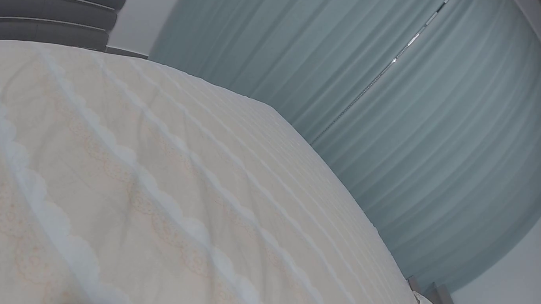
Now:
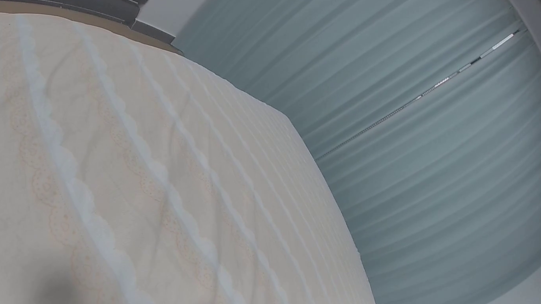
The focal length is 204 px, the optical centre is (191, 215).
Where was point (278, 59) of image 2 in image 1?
[251, 54]
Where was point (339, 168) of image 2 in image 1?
[337, 146]
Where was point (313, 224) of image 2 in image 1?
[321, 200]
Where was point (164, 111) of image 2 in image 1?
[130, 103]
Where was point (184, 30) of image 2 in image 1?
[156, 47]
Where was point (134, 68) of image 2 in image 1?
[95, 71]
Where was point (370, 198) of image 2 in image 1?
[374, 170]
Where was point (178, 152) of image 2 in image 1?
[149, 137]
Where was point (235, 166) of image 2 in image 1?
[219, 148]
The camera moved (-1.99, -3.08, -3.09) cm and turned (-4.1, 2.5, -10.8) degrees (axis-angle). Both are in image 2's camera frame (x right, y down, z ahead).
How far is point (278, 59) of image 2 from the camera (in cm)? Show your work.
Match in image 1: (251, 54)
Lens distortion: too large to triangulate
Depth ≈ 123.0 cm
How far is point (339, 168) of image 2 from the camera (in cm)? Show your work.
Match in image 1: (337, 146)
Lens distortion: too large to triangulate
Depth ≈ 120.2 cm
